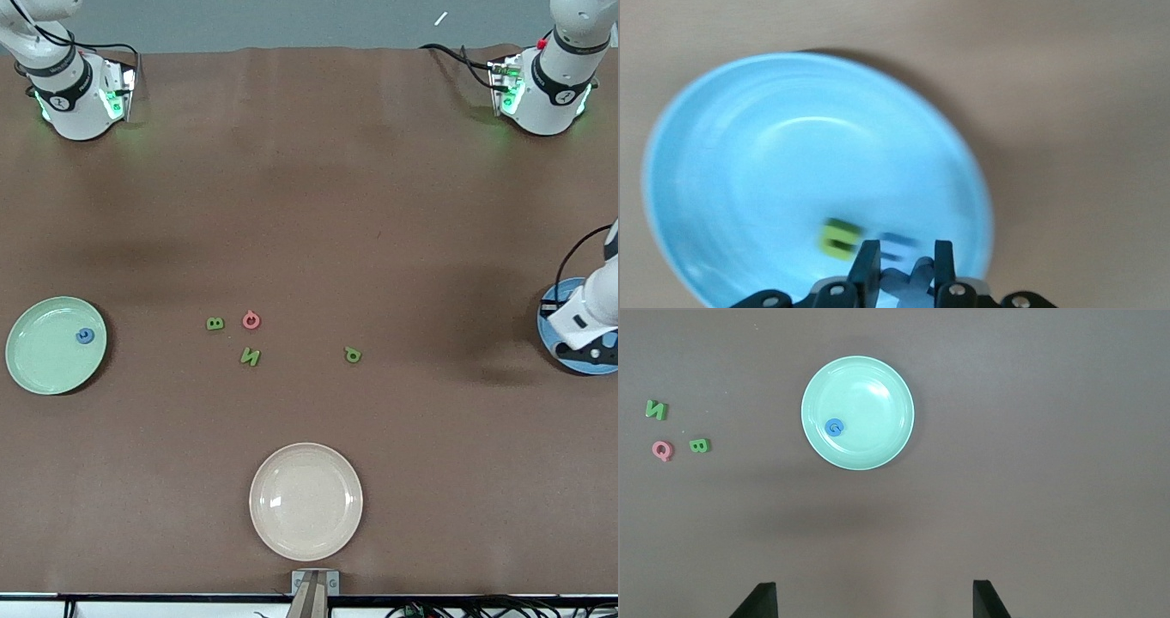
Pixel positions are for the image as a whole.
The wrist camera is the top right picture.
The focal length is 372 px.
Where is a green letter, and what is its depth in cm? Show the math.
Position in the image: (841, 239)
Edge pixels: (833, 257), (844, 222)
Size in the image = sqrt((844 - 833)**2 + (257 - 222)**2) = 37 px
Real size ~ 2.3 cm
Distance from the camera = focal length * real size / size in the image = 372 * 2.3 / 37 = 23.1 cm
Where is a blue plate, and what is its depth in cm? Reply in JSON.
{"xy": [792, 160], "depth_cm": 22.1}
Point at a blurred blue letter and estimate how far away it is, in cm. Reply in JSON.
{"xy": [897, 243], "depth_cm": 22.5}
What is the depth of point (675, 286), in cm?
26.9
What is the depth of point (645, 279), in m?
0.27
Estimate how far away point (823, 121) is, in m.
0.21
